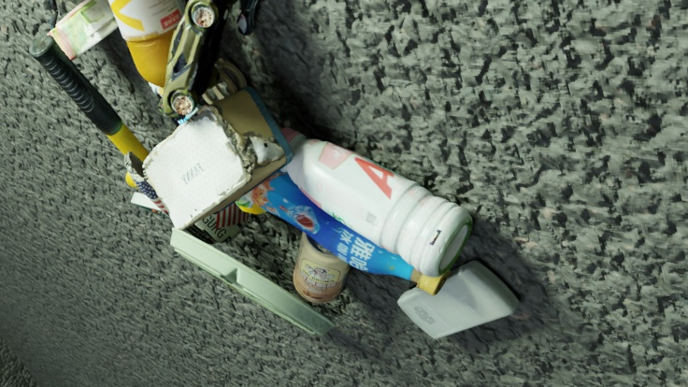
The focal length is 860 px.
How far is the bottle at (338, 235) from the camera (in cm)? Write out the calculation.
Opposite edges: (256, 187), (441, 286)
Physical span ≈ 20.6 cm
Apparent span = √((441 - 256)² + (286 - 187)²) = 210 px
Depth = focal length × physical span / apparent span = 860 × 20.6 / 210 = 84.4 cm
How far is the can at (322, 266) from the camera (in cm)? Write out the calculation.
Opposite edges: (295, 259), (341, 291)
Physical span ≈ 6.0 cm
Apparent span = √((341 - 295)² + (291 - 259)²) = 56 px
Depth = focal length × physical span / apparent span = 860 × 6.0 / 56 = 92.1 cm
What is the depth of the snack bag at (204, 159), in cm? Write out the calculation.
Opposite edges: (156, 192), (237, 144)
Physical span ≈ 10.3 cm
Apparent span = √((237 - 156)² + (192 - 144)²) = 94 px
Depth = focal length × physical span / apparent span = 860 × 10.3 / 94 = 94.2 cm
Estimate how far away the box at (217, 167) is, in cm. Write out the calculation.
Opposite edges: (154, 190), (274, 121)
Physical span ≈ 13.6 cm
Apparent span = √((274 - 154)² + (190 - 121)²) = 138 px
Depth = focal length × physical span / apparent span = 860 × 13.6 / 138 = 84.8 cm
